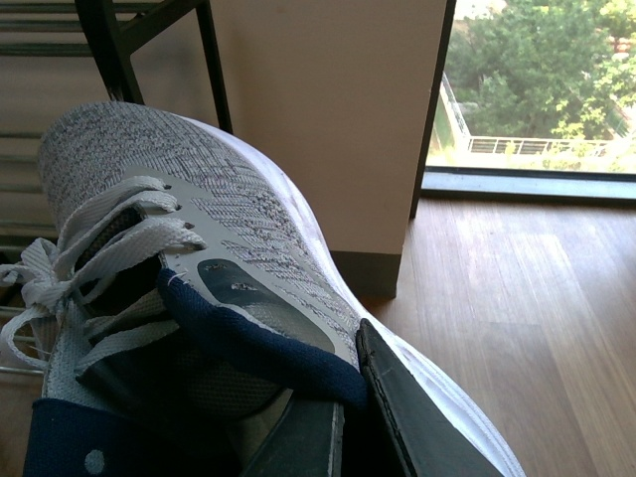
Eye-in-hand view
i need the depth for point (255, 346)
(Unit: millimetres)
Approximately 68 mm
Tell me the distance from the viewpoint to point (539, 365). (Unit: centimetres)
Approximately 65.8 cm
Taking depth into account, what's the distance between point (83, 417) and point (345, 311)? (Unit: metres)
Approximately 0.071 m
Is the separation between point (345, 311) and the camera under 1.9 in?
No
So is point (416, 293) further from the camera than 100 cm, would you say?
No
